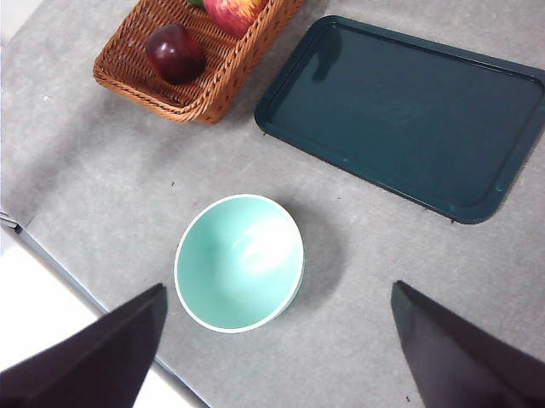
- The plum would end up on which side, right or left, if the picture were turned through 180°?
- Right
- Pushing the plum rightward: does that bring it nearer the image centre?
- Yes
